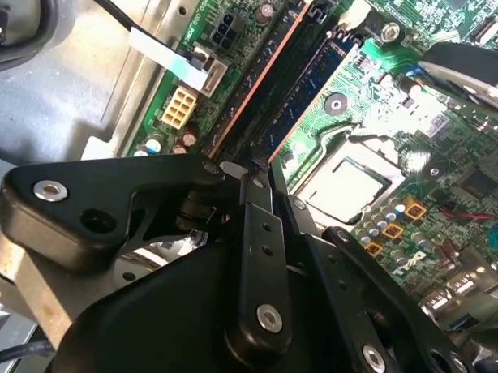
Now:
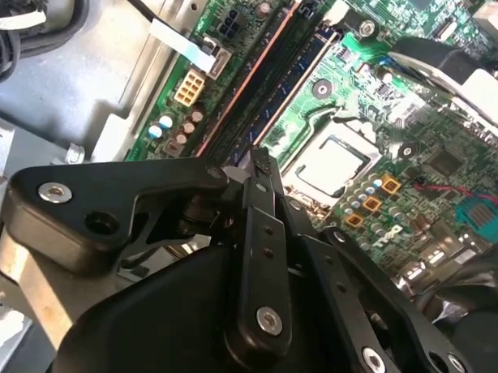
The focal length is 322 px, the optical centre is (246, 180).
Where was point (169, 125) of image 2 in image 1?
[158, 149]
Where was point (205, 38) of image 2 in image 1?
[196, 48]
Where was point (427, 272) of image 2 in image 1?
[453, 302]
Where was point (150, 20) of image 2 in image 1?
[128, 29]
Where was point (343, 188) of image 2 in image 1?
[360, 214]
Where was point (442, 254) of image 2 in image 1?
[471, 283]
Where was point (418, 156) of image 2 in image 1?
[447, 177]
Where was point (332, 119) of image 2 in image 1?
[347, 138]
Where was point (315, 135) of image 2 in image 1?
[328, 156]
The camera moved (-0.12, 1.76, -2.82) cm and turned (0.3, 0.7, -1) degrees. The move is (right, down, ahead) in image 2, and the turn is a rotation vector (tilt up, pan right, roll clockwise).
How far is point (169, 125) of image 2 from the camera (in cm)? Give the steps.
Match in image 1: (158, 149)
Lens distortion: small
Corrected for the turn = (158, 149) rotated by (-0.3, -0.7, 1) degrees = (154, 149)
Disparity in y = 149 − 125 = 24 px
Pixels from centre = 149 − 180 = -31 px
Depth = (focal length × move down − pixels from centre × move ahead) ÷ disparity = (322 × 1.76 − (-31) × (-2.82)) ÷ 24 = (566.72 − 87.42) ÷ 24 = 479.3 ÷ 24 = 20.0 cm
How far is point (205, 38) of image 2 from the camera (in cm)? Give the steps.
Match in image 1: (196, 48)
Lens distortion: small
Corrected for the turn = (196, 48) rotated by (-0.3, -0.7, 1) degrees = (194, 49)
Disparity in x = 194 − 205 = -11 px
Pixels from centre = 194 − 246 = -52 px
Depth = (focal length × move right − pixels from centre × move ahead) ÷ disparity = (322 × (-0.12) − (-52) × (-2.82)) ÷ (-11) = (-38.64 − 146.64) ÷ (-11) = -185.28 ÷ (-11) = 16.8 cm
